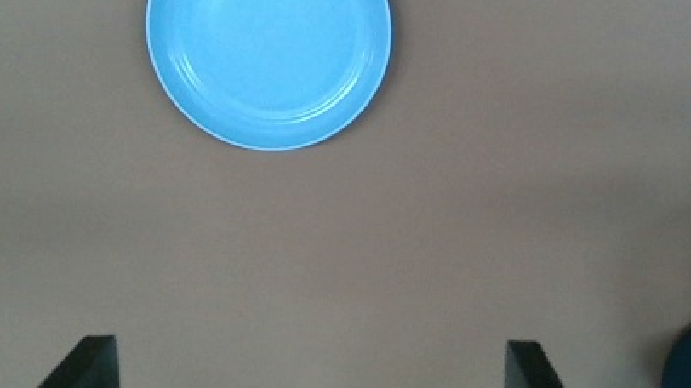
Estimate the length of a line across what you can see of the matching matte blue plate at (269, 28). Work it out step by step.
Real span ~ 20.2 cm
Opposite edges: (145, 28), (392, 28)
Span in the image = 392 - 145 = 247 px
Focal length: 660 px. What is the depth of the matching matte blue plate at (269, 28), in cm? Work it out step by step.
Depth = focal length * real span / span in the image = 660 * 20.2 / 247 = 54.0 cm
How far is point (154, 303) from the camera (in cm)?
62.5
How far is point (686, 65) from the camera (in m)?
0.56
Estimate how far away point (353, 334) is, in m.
0.63
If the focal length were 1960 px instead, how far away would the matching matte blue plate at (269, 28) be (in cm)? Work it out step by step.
Depth = focal length * real span / span in the image = 1960 * 20.2 / 247 = 160.3 cm
